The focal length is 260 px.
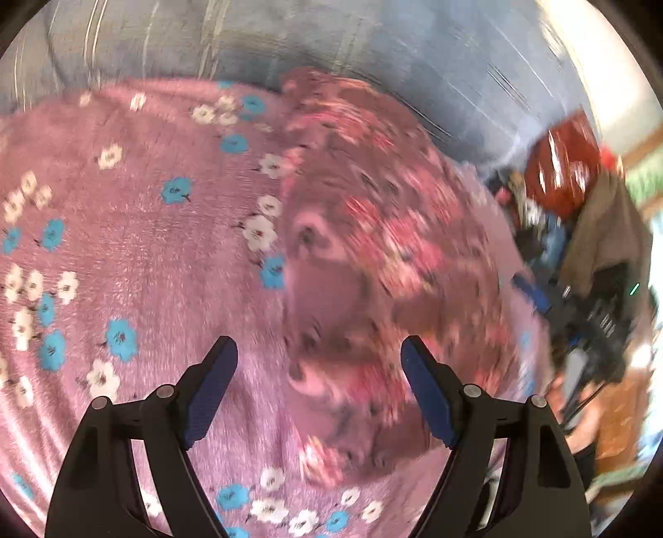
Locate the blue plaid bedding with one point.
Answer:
(373, 54)

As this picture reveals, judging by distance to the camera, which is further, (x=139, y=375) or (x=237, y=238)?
(x=237, y=238)

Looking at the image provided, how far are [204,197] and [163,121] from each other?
90 mm

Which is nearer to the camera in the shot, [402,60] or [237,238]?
[237,238]

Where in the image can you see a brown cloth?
[609, 244]

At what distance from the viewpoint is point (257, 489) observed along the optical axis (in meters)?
0.103

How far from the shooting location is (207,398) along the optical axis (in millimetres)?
75

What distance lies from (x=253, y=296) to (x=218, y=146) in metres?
0.119

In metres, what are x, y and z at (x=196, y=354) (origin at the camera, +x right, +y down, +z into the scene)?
(-0.067, 0.043, 0.119)

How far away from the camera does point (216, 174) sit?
160mm

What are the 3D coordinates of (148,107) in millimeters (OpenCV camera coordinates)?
(-154, -147, 150)

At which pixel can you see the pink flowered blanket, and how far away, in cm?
(137, 257), 12.2 cm

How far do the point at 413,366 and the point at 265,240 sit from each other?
11.6cm

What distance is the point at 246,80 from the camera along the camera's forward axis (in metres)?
0.219

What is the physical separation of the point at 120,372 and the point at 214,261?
87 millimetres

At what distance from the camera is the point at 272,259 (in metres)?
0.159

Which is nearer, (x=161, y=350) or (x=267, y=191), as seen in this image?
(x=161, y=350)

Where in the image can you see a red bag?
(568,165)

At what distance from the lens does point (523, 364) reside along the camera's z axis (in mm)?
246

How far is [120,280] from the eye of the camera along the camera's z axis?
0.112 meters

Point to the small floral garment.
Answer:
[373, 265]

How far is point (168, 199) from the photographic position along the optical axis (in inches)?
5.54
